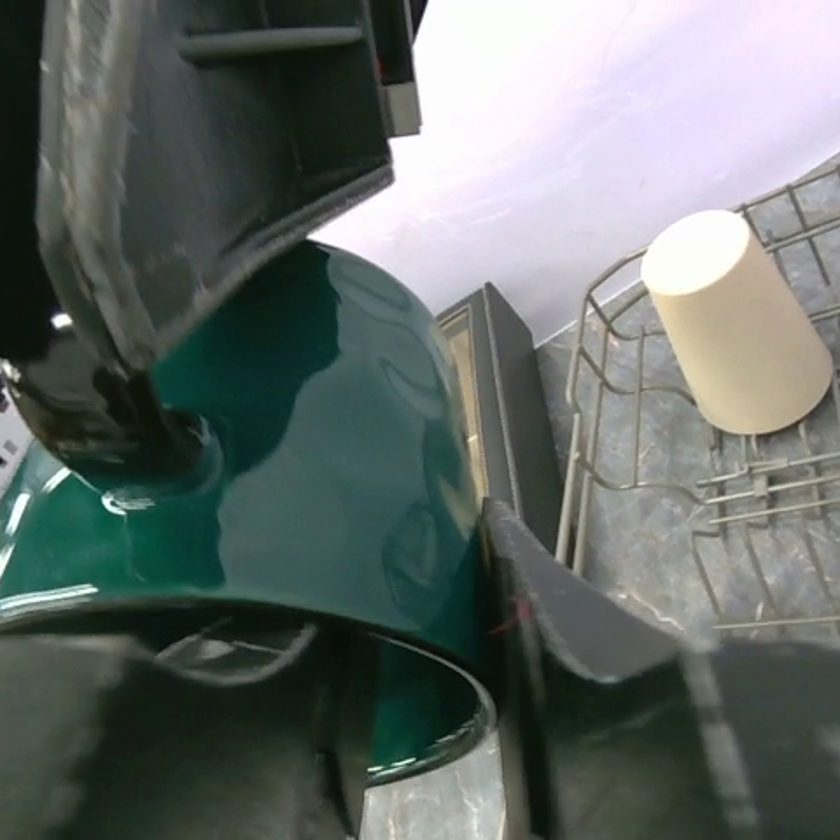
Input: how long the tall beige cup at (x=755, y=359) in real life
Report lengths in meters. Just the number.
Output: 0.146
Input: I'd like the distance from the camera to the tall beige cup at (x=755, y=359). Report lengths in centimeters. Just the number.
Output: 39.3
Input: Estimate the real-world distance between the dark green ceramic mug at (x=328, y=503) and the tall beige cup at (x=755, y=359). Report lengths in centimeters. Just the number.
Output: 36.0
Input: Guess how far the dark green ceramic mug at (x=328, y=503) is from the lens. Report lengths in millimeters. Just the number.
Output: 94
